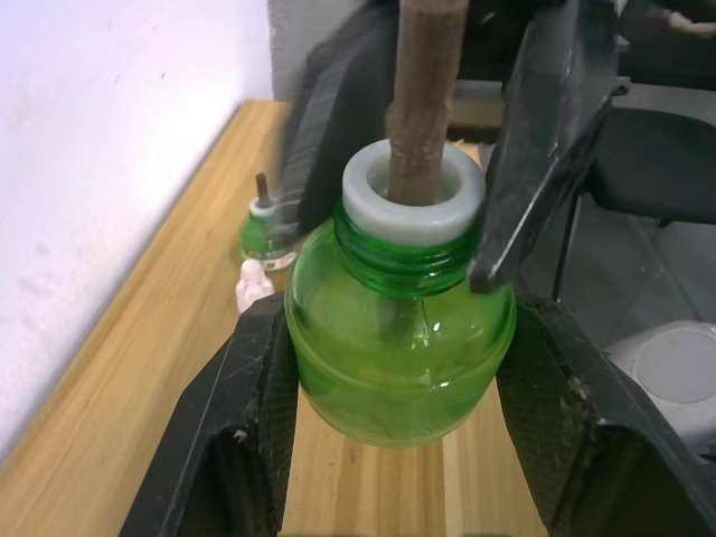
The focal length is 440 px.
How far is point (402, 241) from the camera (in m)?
0.061
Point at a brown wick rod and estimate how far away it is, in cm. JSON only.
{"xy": [426, 90], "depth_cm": 5.4}
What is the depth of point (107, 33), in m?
0.290
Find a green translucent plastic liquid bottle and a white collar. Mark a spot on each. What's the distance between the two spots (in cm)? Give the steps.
Green translucent plastic liquid bottle: at (403, 387), depth: about 7.1 cm
White collar: at (413, 224), depth: about 5.9 cm
Difference in the image plane: about 2.5 cm
Depth difference = 7.1 - 5.9 = 1.2 cm
Total distance = sqrt(difference in the image plane^2 + depth difference^2) = sqrt(2.5^2 + 1.2^2) = 2.8 cm
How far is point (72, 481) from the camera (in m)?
0.231
